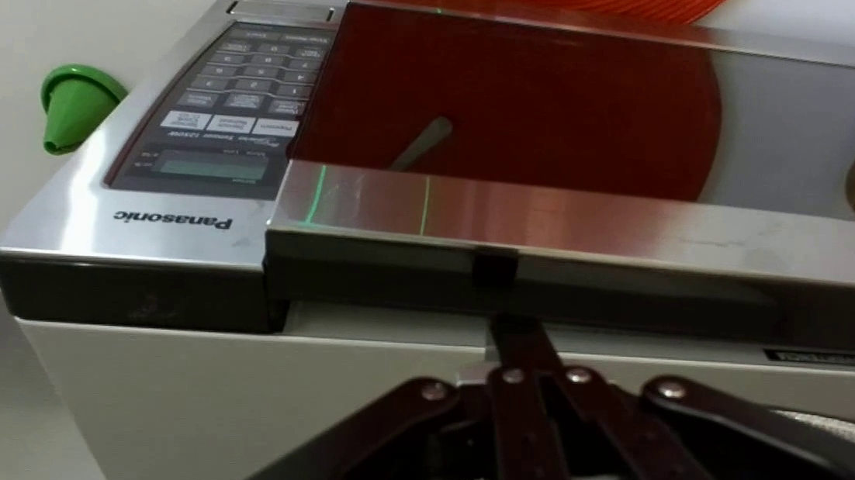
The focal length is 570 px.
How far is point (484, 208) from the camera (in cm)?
19.2
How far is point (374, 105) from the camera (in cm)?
26.9
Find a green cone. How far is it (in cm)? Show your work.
Pixel: (77, 109)
Endpoints: (44, 131), (101, 70)
Size in the image = √((101 - 44)² + (131 - 70)²) = 83 px
Physical size ≈ 6.4 cm
Depth = focal length × physical size / size in the image = 570 × 6.4 / 83 = 44.0 cm
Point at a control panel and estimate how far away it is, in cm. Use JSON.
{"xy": [239, 101], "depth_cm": 26.9}
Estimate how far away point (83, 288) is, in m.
0.19
